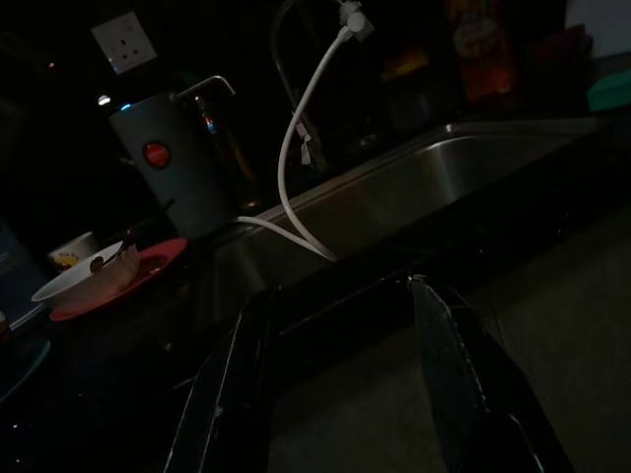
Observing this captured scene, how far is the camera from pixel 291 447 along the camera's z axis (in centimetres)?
34.5

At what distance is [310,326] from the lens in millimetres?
302

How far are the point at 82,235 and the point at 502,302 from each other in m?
0.77

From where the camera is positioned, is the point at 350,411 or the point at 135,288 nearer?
the point at 350,411

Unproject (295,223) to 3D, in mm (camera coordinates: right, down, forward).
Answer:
(-30, -5, 603)

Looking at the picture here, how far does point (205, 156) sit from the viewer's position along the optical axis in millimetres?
690

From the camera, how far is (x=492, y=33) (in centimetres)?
73.4

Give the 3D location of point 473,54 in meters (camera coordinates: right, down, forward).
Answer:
(0.300, -0.325, 0.751)

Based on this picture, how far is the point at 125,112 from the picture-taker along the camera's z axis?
61.9cm

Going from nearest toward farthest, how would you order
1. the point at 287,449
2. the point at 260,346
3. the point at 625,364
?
the point at 260,346 < the point at 287,449 < the point at 625,364

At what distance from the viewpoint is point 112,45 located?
0.73 meters

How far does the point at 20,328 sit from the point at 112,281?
0.21 meters

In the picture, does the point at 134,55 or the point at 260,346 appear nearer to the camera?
the point at 260,346

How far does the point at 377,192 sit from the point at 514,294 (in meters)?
0.37

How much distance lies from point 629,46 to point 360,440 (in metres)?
0.72

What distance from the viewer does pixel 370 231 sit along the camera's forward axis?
72.5 cm

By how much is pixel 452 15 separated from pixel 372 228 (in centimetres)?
42.2

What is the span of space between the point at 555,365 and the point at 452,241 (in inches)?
8.19

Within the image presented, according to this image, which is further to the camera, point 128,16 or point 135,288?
point 128,16

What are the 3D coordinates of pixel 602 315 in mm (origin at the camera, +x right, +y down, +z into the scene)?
(302, 94, 414)

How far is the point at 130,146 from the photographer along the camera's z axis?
2.098 feet

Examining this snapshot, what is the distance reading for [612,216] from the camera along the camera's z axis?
38.3 centimetres

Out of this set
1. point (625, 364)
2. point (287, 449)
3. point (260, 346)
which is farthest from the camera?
point (625, 364)
